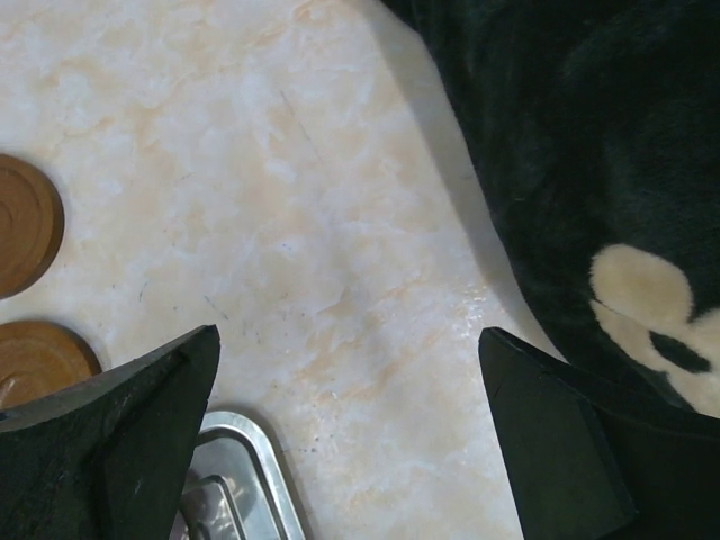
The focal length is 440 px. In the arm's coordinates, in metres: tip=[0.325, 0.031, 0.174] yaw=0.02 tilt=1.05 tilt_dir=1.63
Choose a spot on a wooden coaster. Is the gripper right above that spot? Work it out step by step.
Wooden coaster: at (30, 205)
Going straight down, the gripper lands at: (367, 343)
Error right in the picture ≈ -0.243 m
Error up in the picture ≈ 0.096 m
Picture right, in the arm's axes = (cos(yaw), sin(yaw)) = (cos(0.02), sin(0.02)) = (1.000, 0.020)
Picture up, in the arm's axes = (-sin(yaw), cos(yaw)) = (-0.020, 1.000)
Move = error right × picture right + error up × picture up = -0.243 × (1.000, 0.020) + 0.096 × (-0.020, 1.000) = (-0.245, 0.091) m
Goal = tip + move = (0.325, 0.031) + (-0.245, 0.091) = (0.080, 0.122) m
Distance to move = √((-0.245)² + 0.091²) = 0.261 m
Lined up (within 0.02 m)? 0.261 ≥ 0.02, so no
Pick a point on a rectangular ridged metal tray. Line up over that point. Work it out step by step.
Rectangular ridged metal tray: at (236, 495)
Going straight down, the gripper lands at: (367, 343)
Error right in the picture ≈ -0.087 m
Error up in the picture ≈ -0.101 m
Picture right, in the arm's axes = (cos(yaw), sin(yaw)) = (cos(0.02), sin(0.02)) = (1.000, 0.020)
Picture up, in the arm's axes = (-sin(yaw), cos(yaw)) = (-0.020, 1.000)
Move = error right × picture right + error up × picture up = -0.087 × (1.000, 0.020) + (-0.101) × (-0.020, 1.000) = (-0.085, -0.103) m
Goal = tip + move = (0.325, 0.031) + (-0.085, -0.103) = (0.240, -0.072) m
Distance to move = √((-0.085)² + (-0.103)²) = 0.134 m
Lined up already (within 0.02 m)? 0.134 ≥ 0.02, so no
